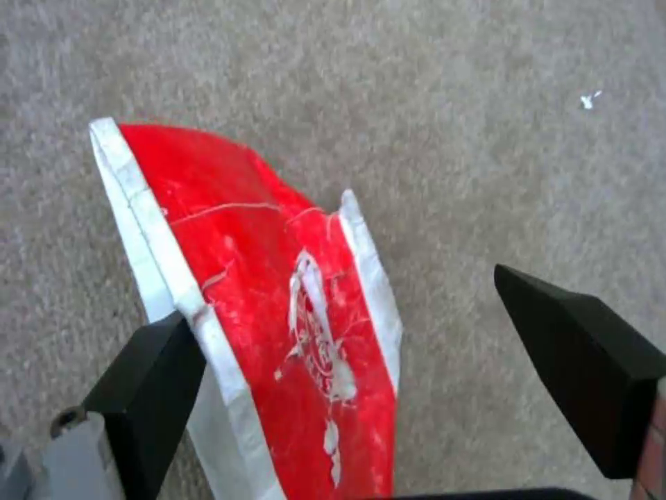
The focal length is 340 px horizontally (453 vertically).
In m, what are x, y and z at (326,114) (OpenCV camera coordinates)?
(-0.003, -0.052, 0.181)

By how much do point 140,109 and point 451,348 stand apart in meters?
0.17

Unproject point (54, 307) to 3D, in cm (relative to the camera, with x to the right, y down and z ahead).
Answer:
(-10.3, 1.7, 12.7)

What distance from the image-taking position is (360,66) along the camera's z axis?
19.5 centimetres

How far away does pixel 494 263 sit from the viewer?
19.4 centimetres

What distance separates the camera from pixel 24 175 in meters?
0.13

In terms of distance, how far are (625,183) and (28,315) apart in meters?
0.35

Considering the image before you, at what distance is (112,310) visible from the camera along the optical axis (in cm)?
13.3

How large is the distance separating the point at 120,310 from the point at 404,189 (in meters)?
0.14

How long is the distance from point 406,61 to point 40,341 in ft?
0.67

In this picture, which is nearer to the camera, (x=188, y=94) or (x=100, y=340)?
(x=100, y=340)

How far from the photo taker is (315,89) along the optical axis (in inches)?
7.18

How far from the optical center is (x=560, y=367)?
0.09 m

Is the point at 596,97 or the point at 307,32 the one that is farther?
the point at 596,97

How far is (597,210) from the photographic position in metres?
0.23

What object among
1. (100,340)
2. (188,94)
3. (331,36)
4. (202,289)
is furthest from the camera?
(331,36)

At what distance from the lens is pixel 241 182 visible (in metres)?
0.12

